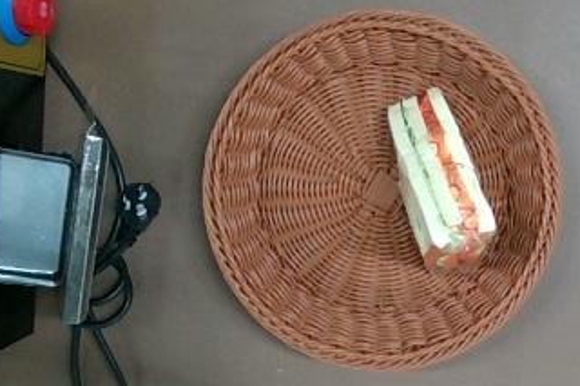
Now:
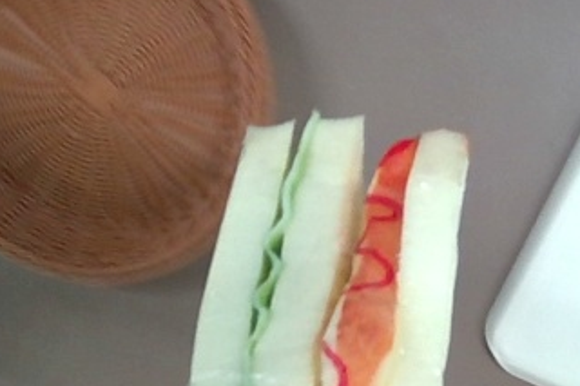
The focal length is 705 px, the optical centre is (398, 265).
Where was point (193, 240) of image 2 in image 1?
[502, 309]
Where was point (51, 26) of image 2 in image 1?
[327, 139]
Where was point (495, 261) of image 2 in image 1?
out of view
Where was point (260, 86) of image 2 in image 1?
[545, 155]
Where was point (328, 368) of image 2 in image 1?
out of view
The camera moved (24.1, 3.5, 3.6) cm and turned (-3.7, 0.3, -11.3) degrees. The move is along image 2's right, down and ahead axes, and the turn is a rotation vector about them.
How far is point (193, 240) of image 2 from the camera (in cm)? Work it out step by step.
Match in image 1: (502, 309)
Lens distortion: small
With the camera's turn undone = (502, 309) rotated by (3.7, -0.3, 11.3) degrees = (492, 283)
Disparity in x = 492 − 193 = 299 px
Pixels from centre = 492 − 398 = 94 px
Depth = (focal length × move right − pixels from centre × move ahead) ÷ disparity = (705 × 24.1 − 94 × 3.6) ÷ 299 = (16990.5 − 338.4) ÷ 299 = 16652.1 ÷ 299 = 55.7 cm
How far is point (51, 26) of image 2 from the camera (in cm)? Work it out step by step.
Match in image 1: (327, 139)
Lens distortion: small
With the camera's turn undone = (327, 139) rotated by (3.7, -0.3, 11.3) degrees = (353, 80)
Disparity in x = 353 − 51 = 302 px
Pixels from centre = 353 − 398 = -45 px
Depth = (focal length × move right − pixels from centre × move ahead) ÷ disparity = (705 × 24.1 − (-45) × 3.6) ÷ 302 = (16990.5 − (-162)) ÷ 302 = 17152.5 ÷ 302 = 56.8 cm
